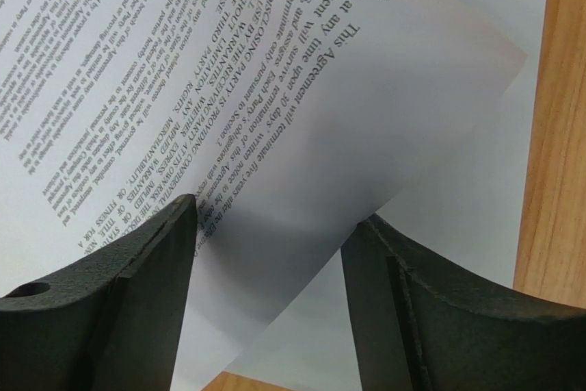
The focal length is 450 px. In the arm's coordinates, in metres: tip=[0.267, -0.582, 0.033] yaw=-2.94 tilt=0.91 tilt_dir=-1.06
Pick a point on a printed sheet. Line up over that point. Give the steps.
Printed sheet: pixel (135, 57)
Going straight down, the gripper lands at: (268, 210)
Error right in the picture ≈ -0.061 m
Error up in the picture ≈ 0.056 m
Picture right, in the arm's axes = (cos(yaw), sin(yaw)) = (cos(-2.94), sin(-2.94)) = (-0.980, -0.200)
Picture up, in the arm's axes = (-sin(yaw), cos(yaw)) = (0.200, -0.980)
Move = error right × picture right + error up × picture up = -0.061 × (-0.980, -0.200) + 0.056 × (0.200, -0.980) = (0.071, -0.043) m
New position = tip + move = (0.267, -0.582) + (0.071, -0.043) = (0.338, -0.625) m
Length of the move = √(0.071² + (-0.043)²) = 0.083 m
Lined up already (within 0.02 m)? 0.083 ≥ 0.02, so no
